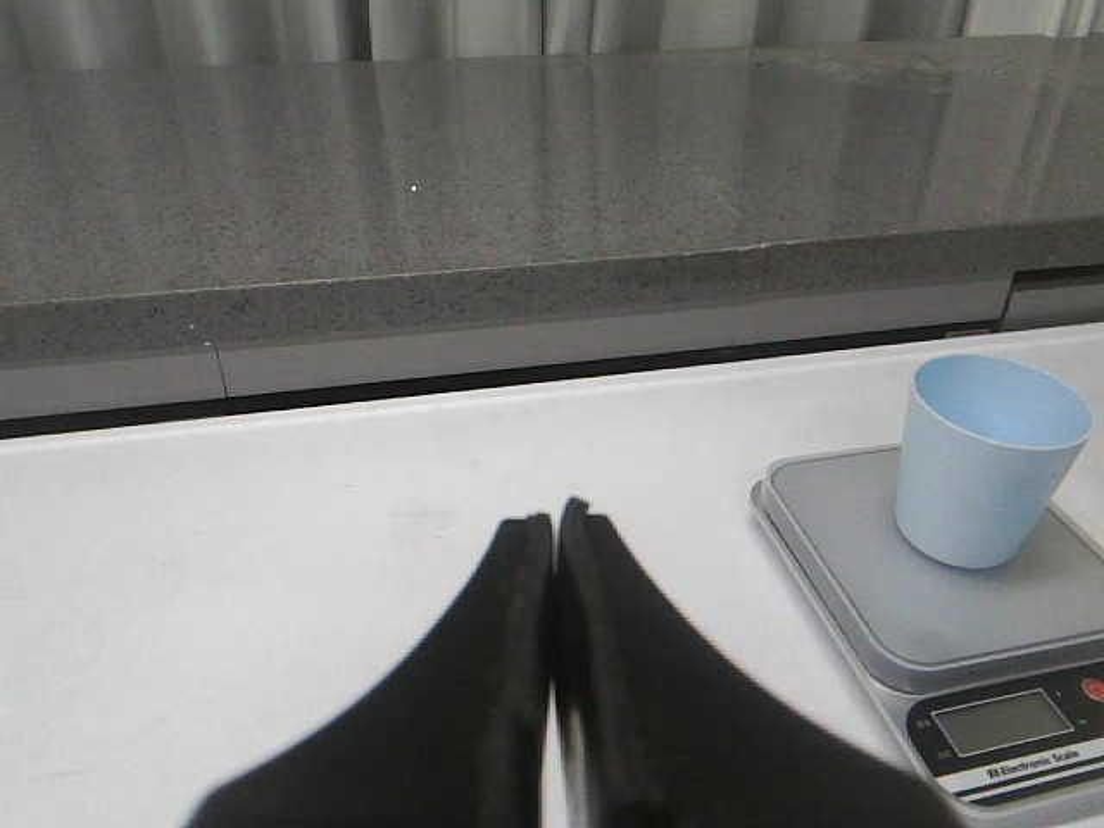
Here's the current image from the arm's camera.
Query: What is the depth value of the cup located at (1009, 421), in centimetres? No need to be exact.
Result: 40 centimetres.
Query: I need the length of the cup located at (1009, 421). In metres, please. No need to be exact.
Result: 0.10 metres.
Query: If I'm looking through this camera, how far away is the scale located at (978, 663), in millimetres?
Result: 365 millimetres.
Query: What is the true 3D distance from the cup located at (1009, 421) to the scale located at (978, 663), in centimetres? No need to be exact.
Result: 11 centimetres.
